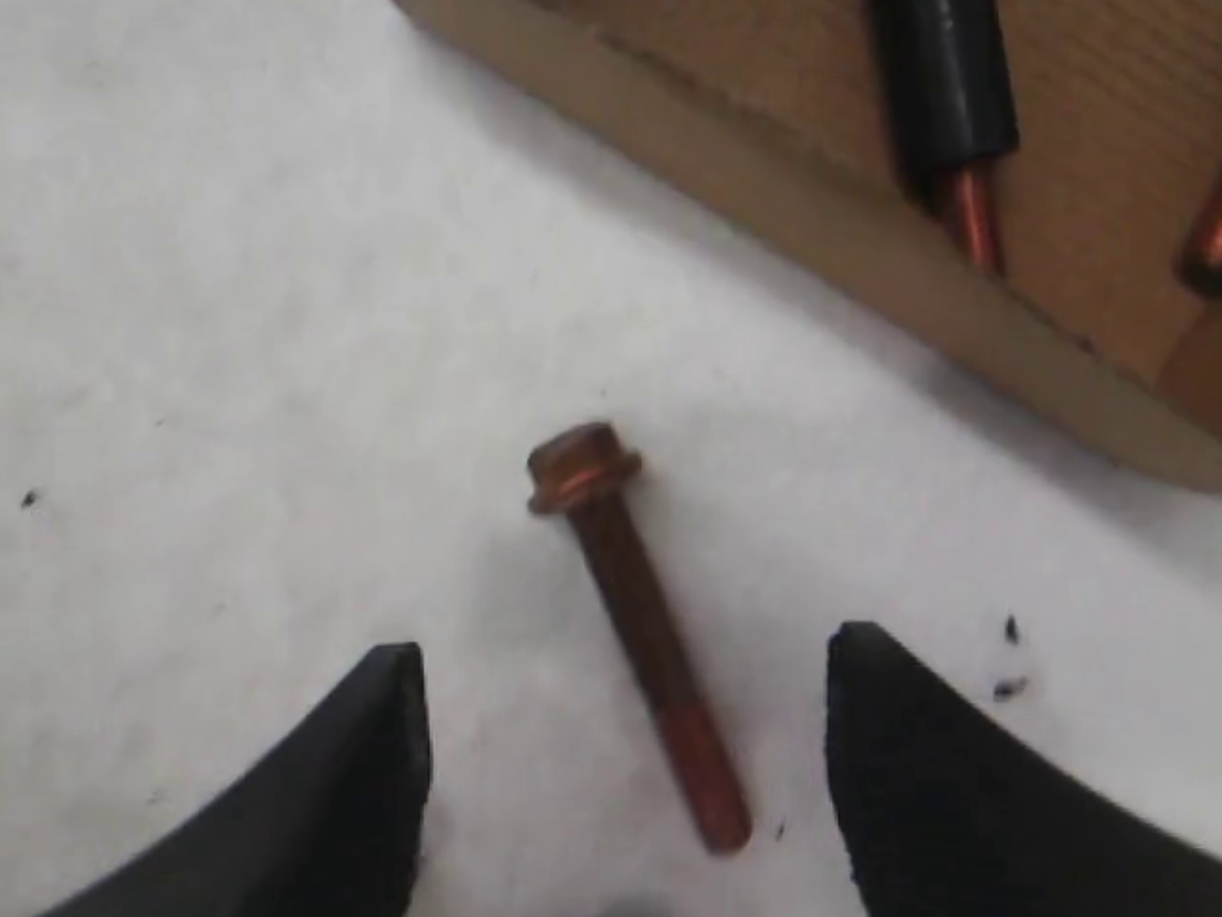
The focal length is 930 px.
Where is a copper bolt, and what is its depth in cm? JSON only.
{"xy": [638, 631], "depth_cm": 15.9}
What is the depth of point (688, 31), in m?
0.162
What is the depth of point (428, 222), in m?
0.162
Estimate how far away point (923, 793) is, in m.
0.090
